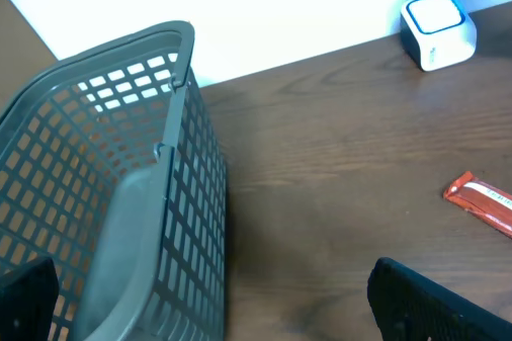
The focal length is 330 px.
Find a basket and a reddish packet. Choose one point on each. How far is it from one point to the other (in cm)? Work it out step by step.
Basket: at (87, 188), depth ≈ 59.9 cm
Reddish packet: at (496, 207), depth ≈ 38.6 cm
Gap in the image plane ≈ 56.3 cm
Depth gap = 59.9 − 38.6 = 21.3 cm
Straight-line distance = √(gap in the image plane² + depth gap²) = √(56.3² + 21.3²) = 60.2 cm
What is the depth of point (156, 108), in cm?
55.8
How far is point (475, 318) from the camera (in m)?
0.060
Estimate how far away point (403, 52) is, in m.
0.646
